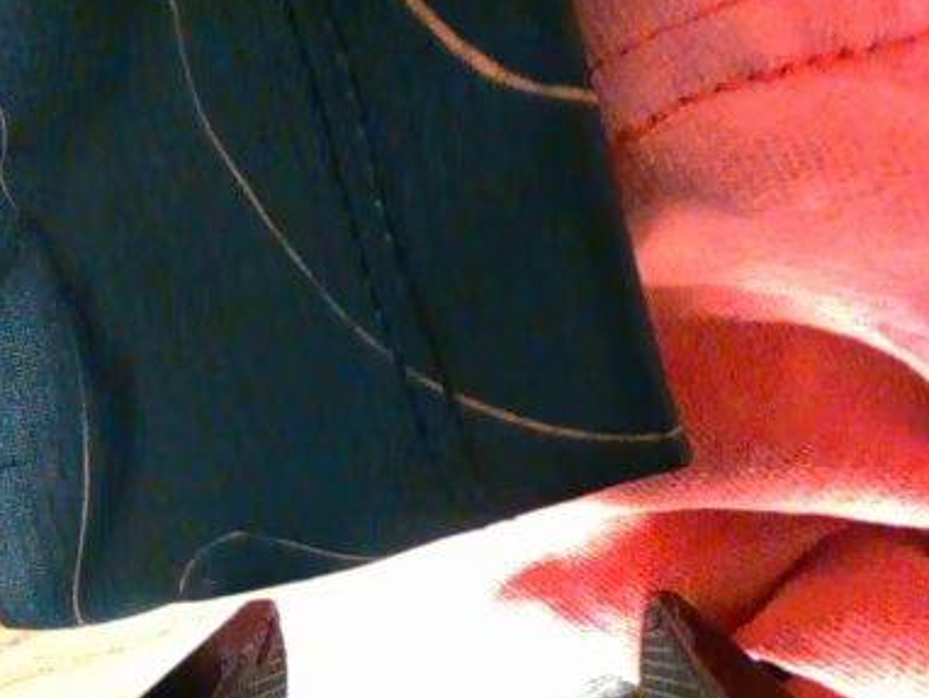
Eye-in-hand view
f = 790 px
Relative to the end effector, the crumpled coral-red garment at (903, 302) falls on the right.
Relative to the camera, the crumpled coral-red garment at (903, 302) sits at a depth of 2.9in.
